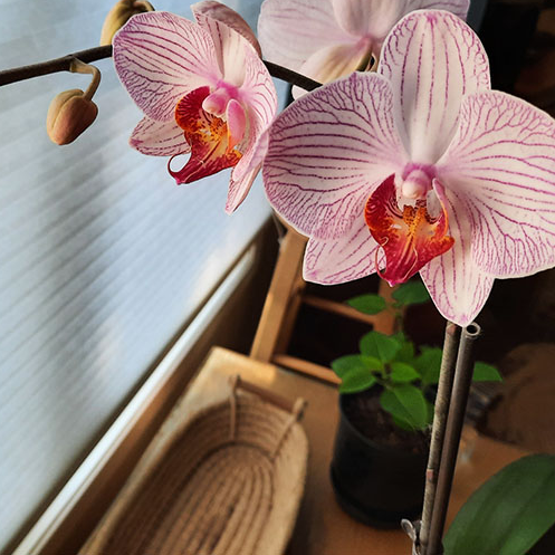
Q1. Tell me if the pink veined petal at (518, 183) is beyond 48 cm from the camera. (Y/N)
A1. N.

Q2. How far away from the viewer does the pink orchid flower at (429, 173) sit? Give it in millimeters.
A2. Roughly 303 mm from the viewpoint.

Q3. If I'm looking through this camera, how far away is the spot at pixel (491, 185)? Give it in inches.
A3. The depth is 11.7 in.

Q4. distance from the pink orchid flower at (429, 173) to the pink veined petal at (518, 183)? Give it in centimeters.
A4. Looks like 2.9 cm.

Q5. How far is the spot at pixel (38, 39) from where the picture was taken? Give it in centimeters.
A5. Roughly 45.0 cm.

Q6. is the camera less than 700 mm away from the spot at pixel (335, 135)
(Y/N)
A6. Y.

